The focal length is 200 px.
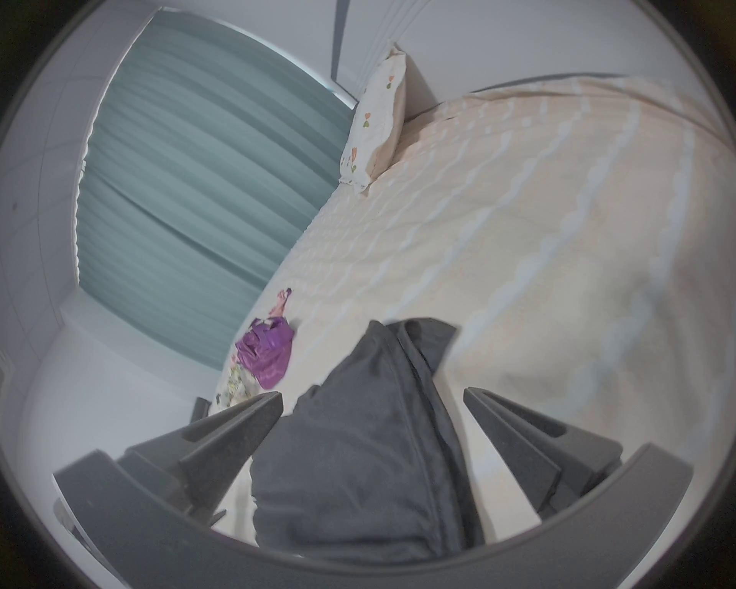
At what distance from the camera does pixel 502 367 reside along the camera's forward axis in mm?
107

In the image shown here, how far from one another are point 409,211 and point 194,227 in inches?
72.49

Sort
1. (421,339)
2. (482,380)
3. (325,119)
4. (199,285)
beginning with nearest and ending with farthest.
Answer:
1. (482,380)
2. (421,339)
3. (325,119)
4. (199,285)

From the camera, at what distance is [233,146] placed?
3.373 ft

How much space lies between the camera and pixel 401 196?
13.41 inches

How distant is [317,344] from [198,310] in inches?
86.36

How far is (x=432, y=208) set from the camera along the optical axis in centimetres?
24.9

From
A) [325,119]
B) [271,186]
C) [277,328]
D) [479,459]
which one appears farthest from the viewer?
[271,186]

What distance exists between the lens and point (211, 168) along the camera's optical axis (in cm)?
106.5

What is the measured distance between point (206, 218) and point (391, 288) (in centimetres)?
177.5

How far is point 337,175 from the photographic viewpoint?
1.33 m

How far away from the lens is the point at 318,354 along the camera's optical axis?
29.3 centimetres

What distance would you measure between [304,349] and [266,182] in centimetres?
143.4

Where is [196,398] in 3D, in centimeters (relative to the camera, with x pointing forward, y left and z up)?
(182.7, 214.9, -130.0)

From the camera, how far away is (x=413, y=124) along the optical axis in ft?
1.71

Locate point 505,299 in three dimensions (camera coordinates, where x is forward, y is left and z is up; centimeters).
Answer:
(12.6, -9.9, -0.3)

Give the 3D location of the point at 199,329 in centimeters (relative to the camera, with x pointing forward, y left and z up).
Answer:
(183.1, 192.0, -38.9)

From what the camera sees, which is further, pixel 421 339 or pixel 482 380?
pixel 421 339

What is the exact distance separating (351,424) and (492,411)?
12.4 cm

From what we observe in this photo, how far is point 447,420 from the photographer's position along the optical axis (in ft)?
0.36

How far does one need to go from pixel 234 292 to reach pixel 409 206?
1.92 meters

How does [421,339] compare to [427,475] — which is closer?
[427,475]
